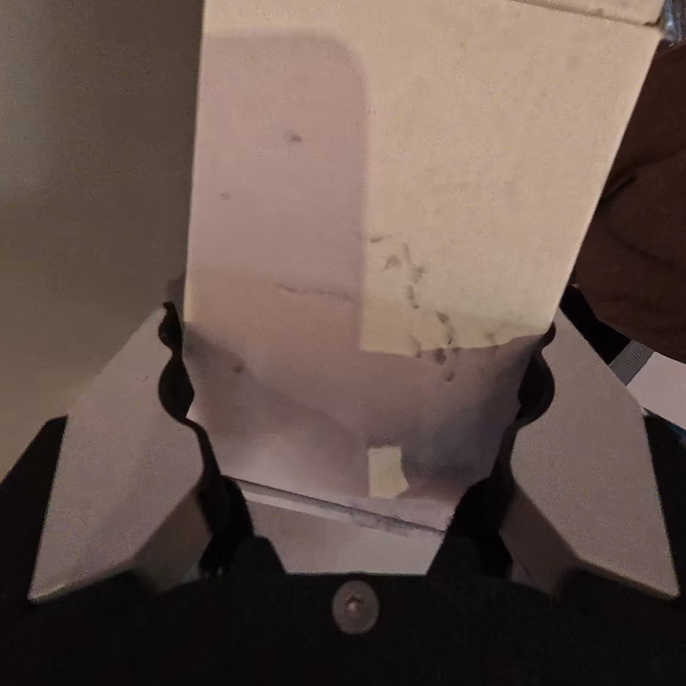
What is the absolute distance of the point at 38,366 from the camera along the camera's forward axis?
16.8 cm

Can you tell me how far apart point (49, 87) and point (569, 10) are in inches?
6.04

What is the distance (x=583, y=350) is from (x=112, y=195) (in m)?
0.17

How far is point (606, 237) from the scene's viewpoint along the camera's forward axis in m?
0.32

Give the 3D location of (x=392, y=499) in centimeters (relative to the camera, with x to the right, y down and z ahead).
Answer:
(1.7, 5.2, 12.9)

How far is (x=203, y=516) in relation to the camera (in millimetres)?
70

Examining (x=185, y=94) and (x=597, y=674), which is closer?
(x=597, y=674)

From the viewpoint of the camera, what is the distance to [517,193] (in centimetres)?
9.4

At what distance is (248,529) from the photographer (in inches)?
10.32

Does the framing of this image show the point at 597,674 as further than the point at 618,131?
No

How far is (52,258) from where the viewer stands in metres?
0.15

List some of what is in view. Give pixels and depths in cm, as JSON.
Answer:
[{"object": "white mailer box", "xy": [400, 124], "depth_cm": 9.3}]

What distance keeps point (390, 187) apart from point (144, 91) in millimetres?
109

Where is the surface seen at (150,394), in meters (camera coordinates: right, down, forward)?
(-0.043, 0.012, 0.091)

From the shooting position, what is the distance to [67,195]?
0.481 ft

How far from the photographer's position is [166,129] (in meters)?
0.15
